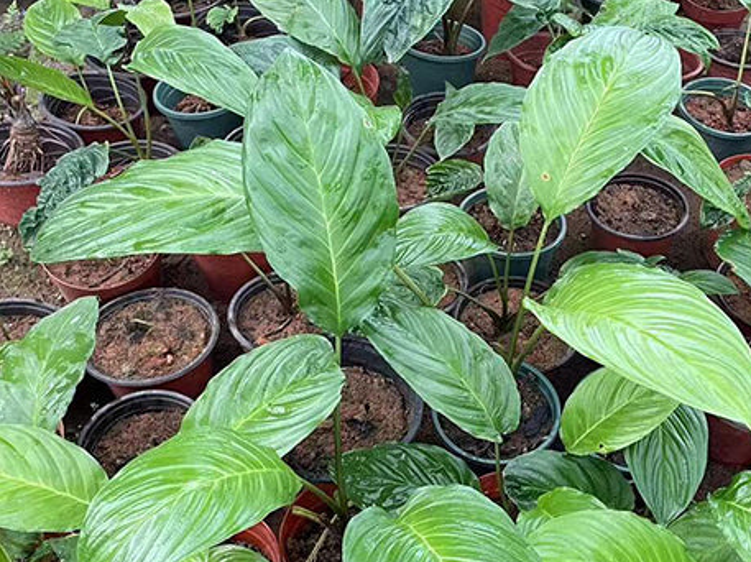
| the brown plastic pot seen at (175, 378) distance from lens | 1.27 metres |
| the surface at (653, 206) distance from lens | 1.48 metres |
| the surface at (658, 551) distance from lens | 0.97 metres |
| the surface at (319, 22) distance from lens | 1.30 metres |
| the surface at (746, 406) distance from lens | 0.89 metres |
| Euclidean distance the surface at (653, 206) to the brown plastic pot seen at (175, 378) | 0.56 metres |
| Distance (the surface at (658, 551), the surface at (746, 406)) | 0.14 metres |
